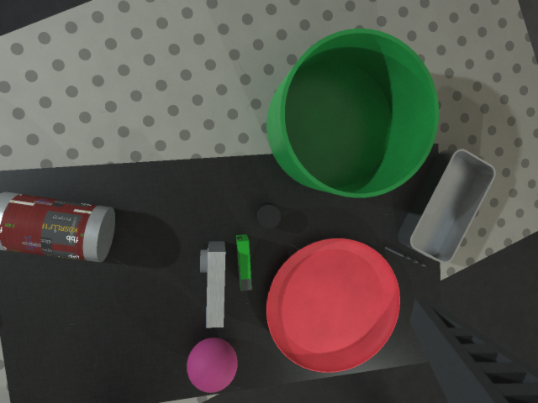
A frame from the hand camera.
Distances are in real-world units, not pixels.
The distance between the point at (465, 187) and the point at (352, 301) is 24.2 centimetres.
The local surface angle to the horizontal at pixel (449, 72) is 0 deg.
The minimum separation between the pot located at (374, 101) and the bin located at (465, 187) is 7.4 centimetres.
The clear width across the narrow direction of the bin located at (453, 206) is 6.9 centimetres.
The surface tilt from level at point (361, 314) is 0 deg.
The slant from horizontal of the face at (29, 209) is 42 deg.
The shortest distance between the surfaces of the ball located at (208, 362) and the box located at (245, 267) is 7.5 centimetres.
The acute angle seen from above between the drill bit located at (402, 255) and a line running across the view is 26 deg.
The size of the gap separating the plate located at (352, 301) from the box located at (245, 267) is 2.8 centimetres.
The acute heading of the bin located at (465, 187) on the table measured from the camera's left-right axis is 63 deg.
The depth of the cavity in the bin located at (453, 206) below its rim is 3.2 centimetres.
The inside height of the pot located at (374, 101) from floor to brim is 10.2 centimetres.
